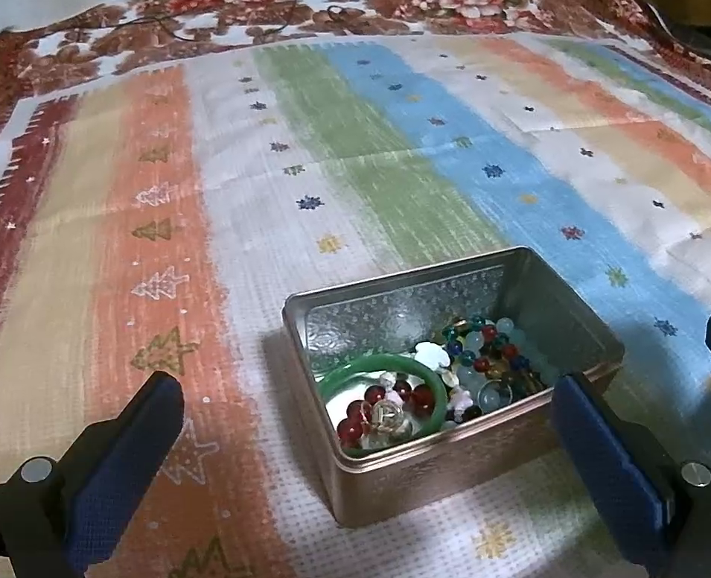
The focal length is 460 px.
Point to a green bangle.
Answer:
(434,378)

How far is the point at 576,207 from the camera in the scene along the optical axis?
1.282ft

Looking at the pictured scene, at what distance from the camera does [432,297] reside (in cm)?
24.9

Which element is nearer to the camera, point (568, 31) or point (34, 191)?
point (34, 191)

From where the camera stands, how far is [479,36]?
829 millimetres

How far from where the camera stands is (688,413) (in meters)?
0.23

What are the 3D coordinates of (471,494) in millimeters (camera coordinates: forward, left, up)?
(209, -57, -105)

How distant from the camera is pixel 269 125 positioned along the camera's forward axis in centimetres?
50.1

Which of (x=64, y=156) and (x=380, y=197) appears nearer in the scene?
(x=380, y=197)

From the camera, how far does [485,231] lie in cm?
36.6

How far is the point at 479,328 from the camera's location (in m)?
0.27

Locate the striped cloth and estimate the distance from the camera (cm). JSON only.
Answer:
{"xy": [285, 176], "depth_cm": 41.9}

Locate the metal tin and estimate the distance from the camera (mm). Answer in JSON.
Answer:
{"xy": [546, 340], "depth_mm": 244}

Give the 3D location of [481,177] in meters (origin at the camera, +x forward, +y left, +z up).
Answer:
(0.430, -0.124, 0.109)

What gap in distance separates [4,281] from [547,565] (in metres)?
0.43

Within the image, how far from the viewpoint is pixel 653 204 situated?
39.8 cm

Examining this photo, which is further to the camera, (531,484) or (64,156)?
(64,156)

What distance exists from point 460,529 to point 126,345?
22.3 cm

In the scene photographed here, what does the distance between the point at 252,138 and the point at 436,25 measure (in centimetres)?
64.1

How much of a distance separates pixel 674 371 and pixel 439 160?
30.4 cm
